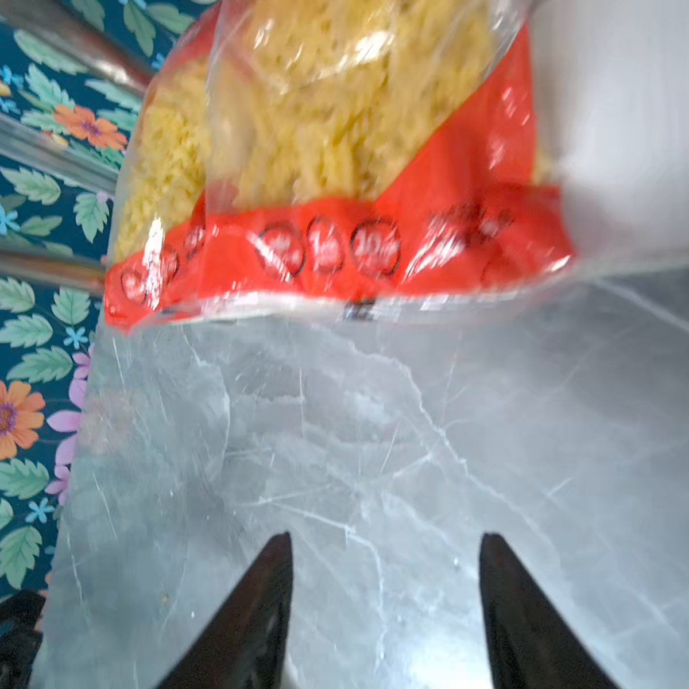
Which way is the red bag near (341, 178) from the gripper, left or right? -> Left
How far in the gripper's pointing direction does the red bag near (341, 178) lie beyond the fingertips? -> 4.0 in
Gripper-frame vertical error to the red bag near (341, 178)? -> Up: 2.7 in
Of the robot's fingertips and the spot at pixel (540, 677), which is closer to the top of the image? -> The robot's fingertips
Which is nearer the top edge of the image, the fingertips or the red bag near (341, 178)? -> The red bag near (341, 178)
